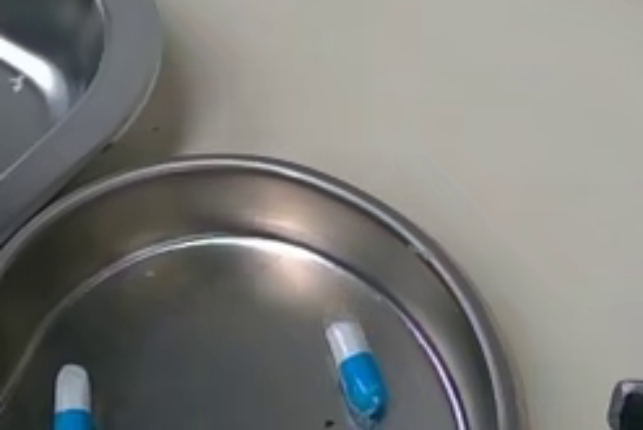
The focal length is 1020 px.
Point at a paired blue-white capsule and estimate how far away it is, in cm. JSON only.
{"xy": [355, 358], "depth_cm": 19.6}
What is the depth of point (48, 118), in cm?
24.7
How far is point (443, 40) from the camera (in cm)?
24.2
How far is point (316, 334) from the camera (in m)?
0.204
